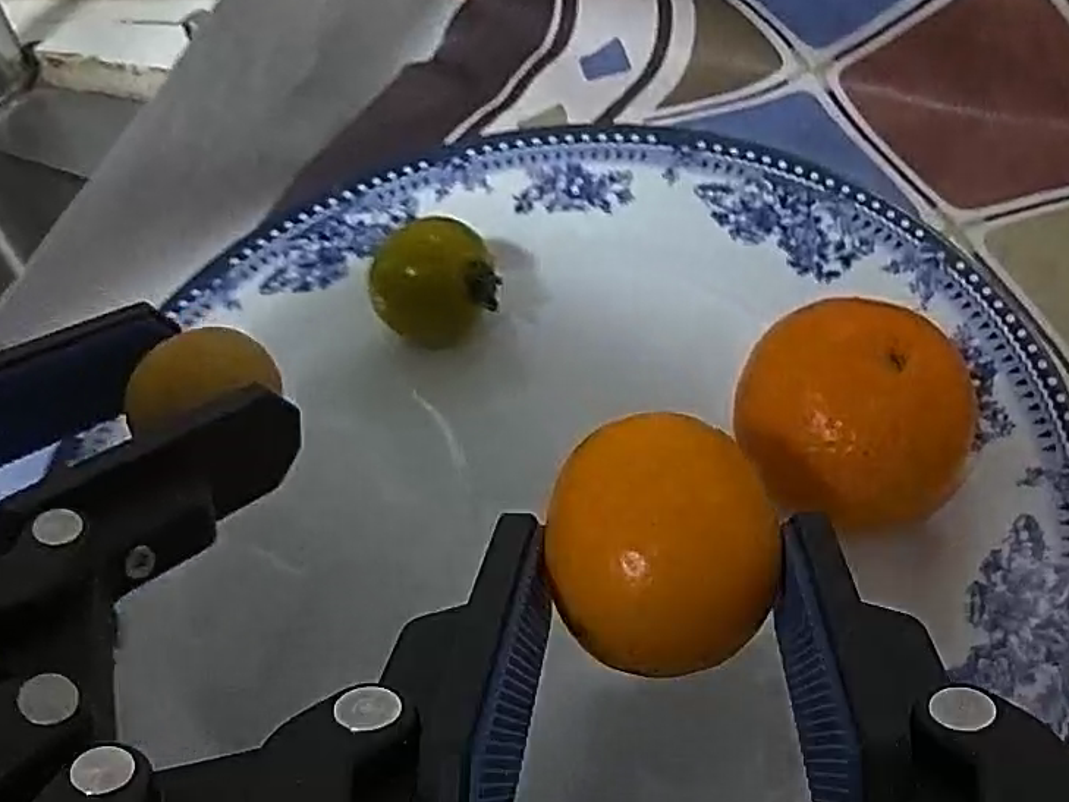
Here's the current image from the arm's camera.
How wide is the orange @ (660, 543), for grasping purposes (centimeters)?
I'd estimate 2.9cm.
Tell me the distance from the viewpoint to the orange @ (660, 543). I need it in centimeters.
About 10.2cm.
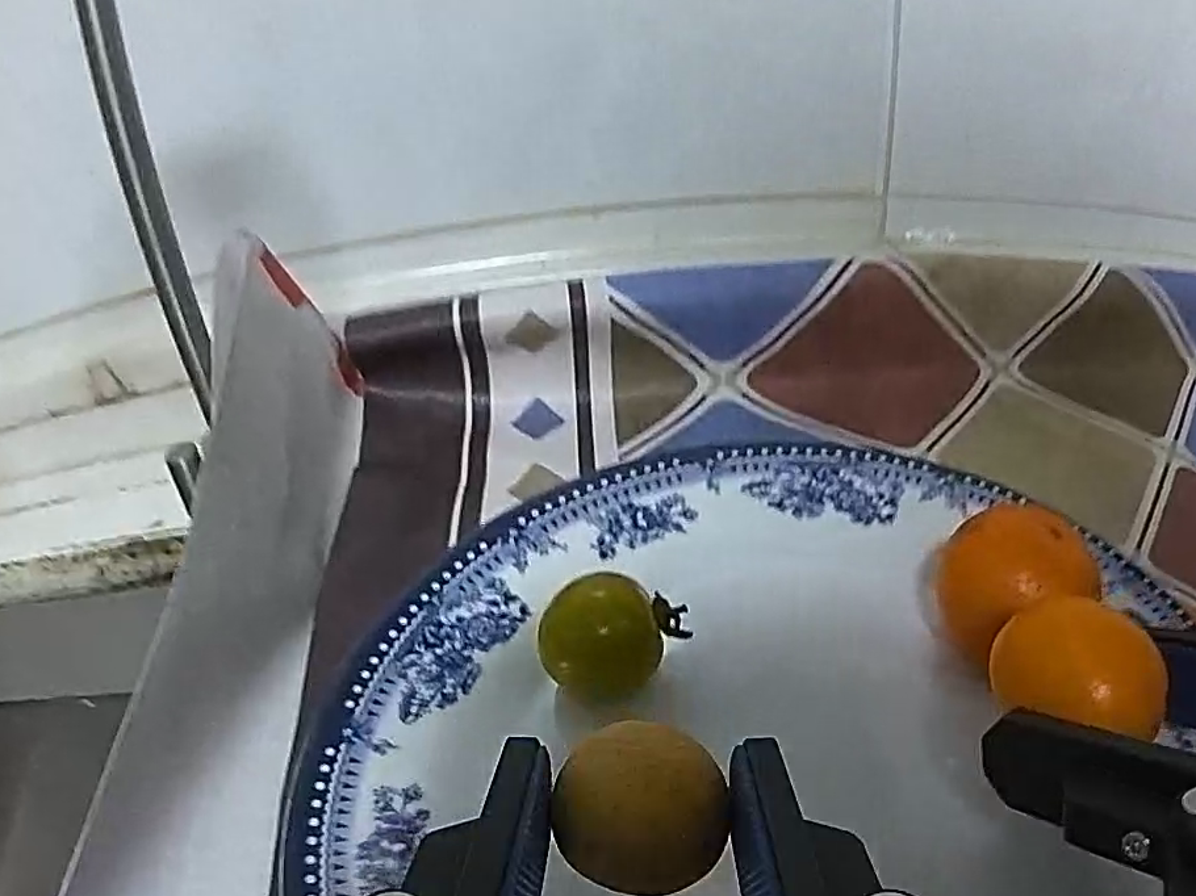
How wide is the small green tomato @ (601, 633), for grasping purposes (centimeters)?
I'd estimate 2.8cm.
Tell me the distance from the viewpoint to the brown round fruit @ (640, 807). I need it in centimeters.
About 10.6cm.
